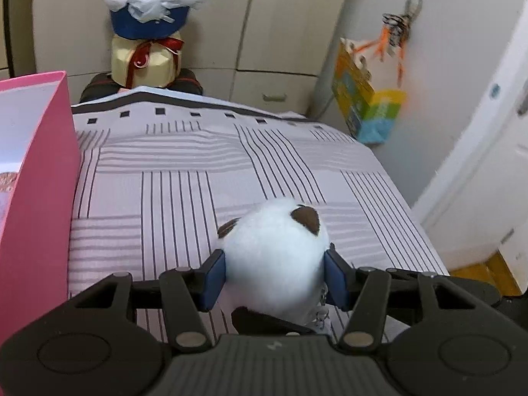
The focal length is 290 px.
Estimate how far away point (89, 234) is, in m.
0.220
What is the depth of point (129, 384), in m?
0.042
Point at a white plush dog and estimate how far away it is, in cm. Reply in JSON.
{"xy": [273, 244], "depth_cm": 13.8}
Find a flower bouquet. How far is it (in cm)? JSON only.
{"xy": [151, 11], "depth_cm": 46.2}
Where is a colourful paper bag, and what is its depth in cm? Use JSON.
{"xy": [369, 107], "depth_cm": 65.9}
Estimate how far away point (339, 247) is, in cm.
28.7
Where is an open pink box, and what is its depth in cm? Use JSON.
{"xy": [40, 168], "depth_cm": 14.9}
